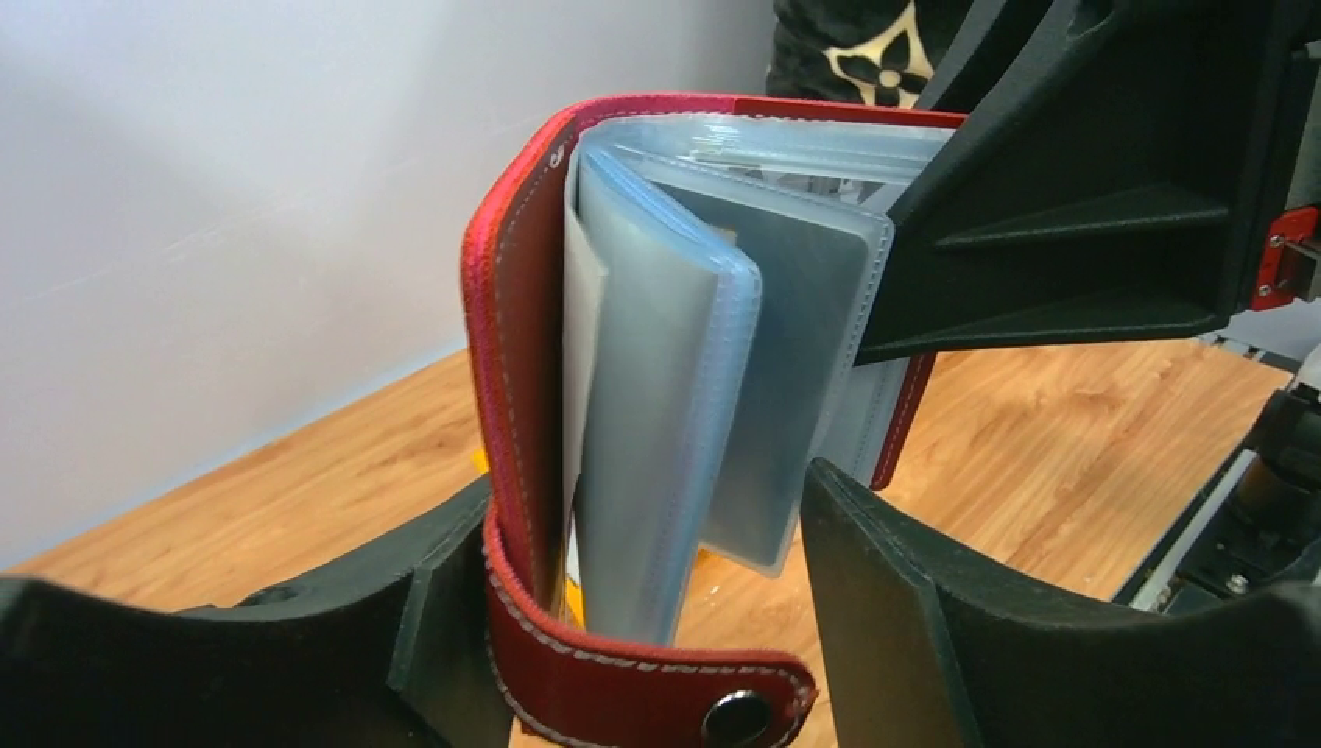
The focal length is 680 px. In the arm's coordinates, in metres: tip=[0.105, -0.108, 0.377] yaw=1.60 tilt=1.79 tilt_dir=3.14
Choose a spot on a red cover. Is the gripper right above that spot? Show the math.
Red cover: at (598, 692)
Where the gripper would land: (669, 464)
Error right in the image ≈ -0.005 m
Error up in the image ≈ -0.063 m
Image right, in the arm's axes = (cos(yaw), sin(yaw)) = (cos(1.60), sin(1.60)) = (-0.029, 1.000)
Image up, in the arm's axes = (-sin(yaw), cos(yaw)) = (-1.000, -0.029)
Move = error right × image right + error up × image up = -0.005 × (-0.029, 1.000) + (-0.063) × (-1.000, -0.029) = (0.063, -0.003) m
Goal = tip + move = (0.105, -0.108) + (0.063, -0.003) = (0.168, -0.111) m
Distance to move = √(0.063² + (-0.003)²) = 0.063 m
Lined up (within 0.02 m)? 0.063 ≥ 0.02, so no
